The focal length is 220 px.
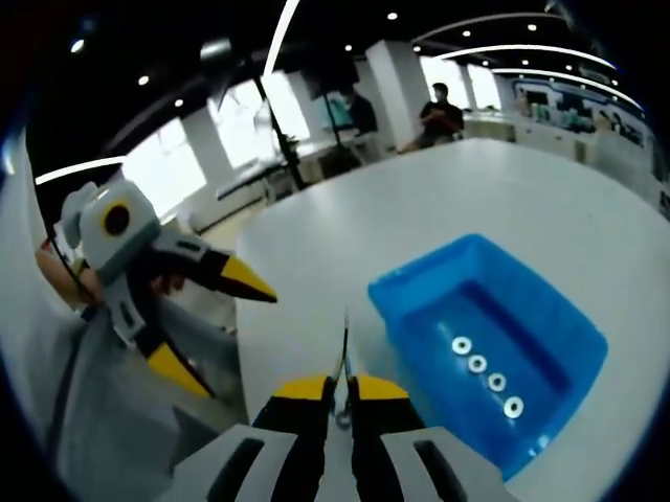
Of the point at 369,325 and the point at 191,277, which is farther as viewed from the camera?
the point at 369,325

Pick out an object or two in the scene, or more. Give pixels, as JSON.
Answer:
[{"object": "tweezers", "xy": [345, 349]}]

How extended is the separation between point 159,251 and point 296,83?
4445 millimetres

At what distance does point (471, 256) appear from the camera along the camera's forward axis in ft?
0.618

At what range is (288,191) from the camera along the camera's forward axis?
2.127m

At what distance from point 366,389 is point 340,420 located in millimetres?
85

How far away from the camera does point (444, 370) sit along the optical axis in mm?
147

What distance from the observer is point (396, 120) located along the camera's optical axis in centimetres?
337.7

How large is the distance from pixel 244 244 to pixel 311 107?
4069 millimetres

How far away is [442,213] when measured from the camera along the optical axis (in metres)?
0.333

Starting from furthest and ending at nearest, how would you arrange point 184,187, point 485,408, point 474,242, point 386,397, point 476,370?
point 184,187
point 474,242
point 476,370
point 485,408
point 386,397

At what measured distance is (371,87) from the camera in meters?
3.294

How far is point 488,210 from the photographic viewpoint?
0.301 meters

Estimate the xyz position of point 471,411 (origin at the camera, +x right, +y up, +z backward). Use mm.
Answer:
(95, -103, -112)

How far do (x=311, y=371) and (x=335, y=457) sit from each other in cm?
8.4

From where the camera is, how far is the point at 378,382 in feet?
0.309

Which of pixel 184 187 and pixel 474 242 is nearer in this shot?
pixel 474 242

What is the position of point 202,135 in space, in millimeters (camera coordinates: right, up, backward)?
(-2426, 2368, -2892)
